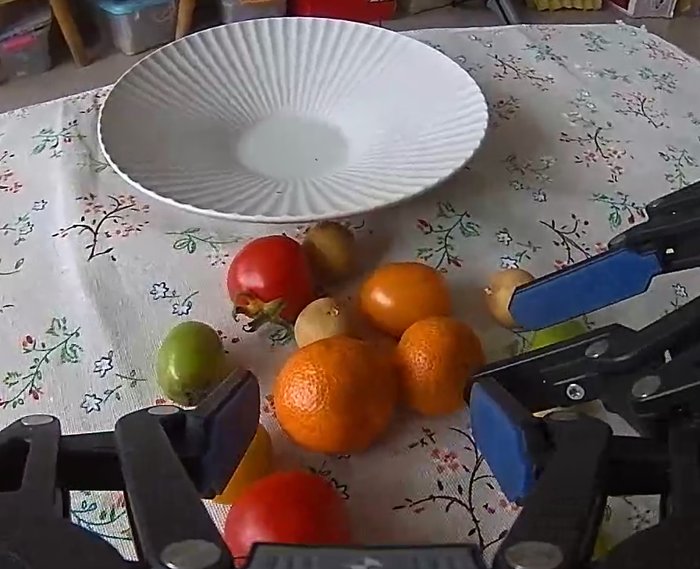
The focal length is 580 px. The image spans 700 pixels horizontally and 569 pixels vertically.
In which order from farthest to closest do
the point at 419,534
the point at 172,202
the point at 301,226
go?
the point at 301,226, the point at 172,202, the point at 419,534

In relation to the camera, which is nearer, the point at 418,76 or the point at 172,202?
the point at 172,202

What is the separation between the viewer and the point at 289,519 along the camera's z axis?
161mm

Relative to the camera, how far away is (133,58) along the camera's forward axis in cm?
112.2

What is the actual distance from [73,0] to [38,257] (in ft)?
3.406

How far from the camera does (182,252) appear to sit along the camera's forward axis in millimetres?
271

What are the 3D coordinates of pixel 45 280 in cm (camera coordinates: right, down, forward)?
(-14.8, 0.0, 25.6)

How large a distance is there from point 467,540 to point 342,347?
3.21 inches

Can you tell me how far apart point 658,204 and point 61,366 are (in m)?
0.248

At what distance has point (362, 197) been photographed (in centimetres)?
25.5

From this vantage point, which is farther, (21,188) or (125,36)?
(125,36)

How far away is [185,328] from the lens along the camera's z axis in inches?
8.57

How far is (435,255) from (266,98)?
15.6cm

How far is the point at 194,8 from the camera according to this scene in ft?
3.736

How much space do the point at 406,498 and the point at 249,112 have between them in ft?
0.804

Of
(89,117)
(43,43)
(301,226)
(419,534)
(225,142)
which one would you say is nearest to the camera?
(419,534)

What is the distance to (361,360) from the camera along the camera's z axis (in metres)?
0.197

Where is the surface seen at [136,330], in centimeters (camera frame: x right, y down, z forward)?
(-9.3, 2.1, 24.1)

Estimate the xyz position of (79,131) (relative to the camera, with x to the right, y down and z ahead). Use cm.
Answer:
(-17.4, -9.6, 33.7)

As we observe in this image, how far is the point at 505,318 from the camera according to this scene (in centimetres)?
24.4

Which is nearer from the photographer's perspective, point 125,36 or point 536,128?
point 536,128

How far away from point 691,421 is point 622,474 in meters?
0.032

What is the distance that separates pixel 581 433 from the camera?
96mm
